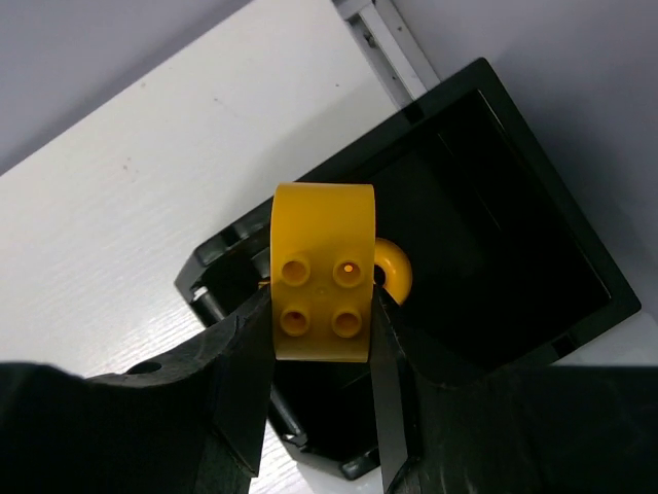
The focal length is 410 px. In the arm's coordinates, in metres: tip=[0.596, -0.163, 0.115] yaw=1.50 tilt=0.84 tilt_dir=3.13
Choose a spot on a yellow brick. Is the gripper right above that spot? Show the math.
Yellow brick: at (321, 257)
Going straight down, the gripper lands at: (323, 295)
Offset right in the image ≈ 0.002 m
Offset up in the image ≈ 0.016 m
Image right, in the arm's axes = (cos(yaw), sin(yaw)) = (cos(1.50), sin(1.50)) = (0.071, 0.997)
Image up, in the arm's axes = (-sin(yaw), cos(yaw)) = (-0.997, 0.071)
Move = offset right × image right + offset up × image up = 0.002 × (0.071, 0.997) + 0.016 × (-0.997, 0.071) = (-0.016, 0.003) m
New position = tip + move = (0.596, -0.163) + (-0.016, 0.003) = (0.580, -0.160) m
Length of the move = √((-0.016)² + 0.003²) = 0.016 m
Lined up (within 0.02 m)? 0.016 < 0.02, so yes
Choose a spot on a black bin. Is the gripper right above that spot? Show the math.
Black bin: at (494, 207)
Going straight down, the gripper lands at: (323, 295)
Offset right in the image ≈ 0.087 m
Offset up in the image ≈ 0.037 m
Image right, in the arm's axes = (cos(yaw), sin(yaw)) = (cos(1.50), sin(1.50)) = (0.071, 0.997)
Image up, in the arm's axes = (-sin(yaw), cos(yaw)) = (-0.997, 0.071)
Move = offset right × image right + offset up × image up = 0.087 × (0.071, 0.997) + 0.037 × (-0.997, 0.071) = (-0.031, 0.089) m
New position = tip + move = (0.596, -0.163) + (-0.031, 0.089) = (0.565, -0.074) m
Length of the move = √((-0.031)² + 0.089²) = 0.094 m
Lined up (within 0.02 m)? 0.094 ≥ 0.02, so no
